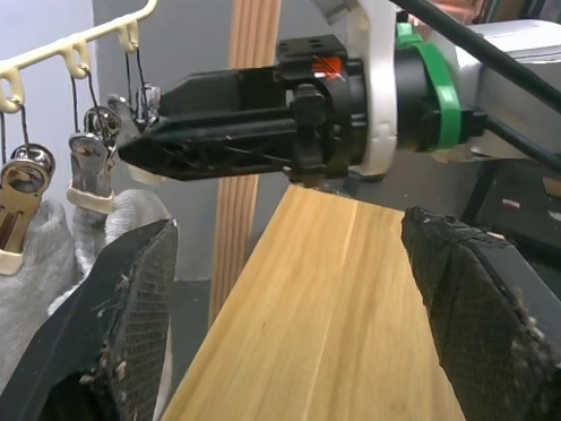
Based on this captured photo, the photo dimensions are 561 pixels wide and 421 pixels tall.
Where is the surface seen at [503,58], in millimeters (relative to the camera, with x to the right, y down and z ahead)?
(73, -50, 145)

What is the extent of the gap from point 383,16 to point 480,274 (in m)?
0.113

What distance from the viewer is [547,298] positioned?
0.067 metres

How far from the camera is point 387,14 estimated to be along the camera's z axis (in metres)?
0.154

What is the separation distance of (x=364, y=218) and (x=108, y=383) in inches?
20.71

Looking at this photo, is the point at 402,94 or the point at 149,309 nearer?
the point at 149,309

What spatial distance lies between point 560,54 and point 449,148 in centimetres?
5.7

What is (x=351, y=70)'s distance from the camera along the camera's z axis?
16.9 centimetres

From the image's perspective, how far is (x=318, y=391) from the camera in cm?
35.2

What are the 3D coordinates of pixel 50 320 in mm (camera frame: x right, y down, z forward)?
(-36, 17, 68)

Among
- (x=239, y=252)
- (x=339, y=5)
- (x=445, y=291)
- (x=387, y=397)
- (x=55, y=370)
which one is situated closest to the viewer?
(x=55, y=370)

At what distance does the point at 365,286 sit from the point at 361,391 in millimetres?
124

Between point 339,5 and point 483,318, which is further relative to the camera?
point 339,5

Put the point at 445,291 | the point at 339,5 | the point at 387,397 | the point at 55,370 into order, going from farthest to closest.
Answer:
the point at 387,397 > the point at 339,5 > the point at 445,291 > the point at 55,370

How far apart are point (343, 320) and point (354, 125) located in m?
0.284

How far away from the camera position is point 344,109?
0.553 ft

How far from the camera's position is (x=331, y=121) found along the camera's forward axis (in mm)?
170

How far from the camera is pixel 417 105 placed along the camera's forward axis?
0.171 meters

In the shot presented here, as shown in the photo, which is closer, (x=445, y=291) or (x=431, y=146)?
(x=445, y=291)

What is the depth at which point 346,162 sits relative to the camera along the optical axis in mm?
180

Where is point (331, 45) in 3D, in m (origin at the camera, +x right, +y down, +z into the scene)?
(0.020, -0.067, 0.179)

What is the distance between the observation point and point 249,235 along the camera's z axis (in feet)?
1.806

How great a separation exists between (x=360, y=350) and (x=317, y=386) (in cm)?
5.7
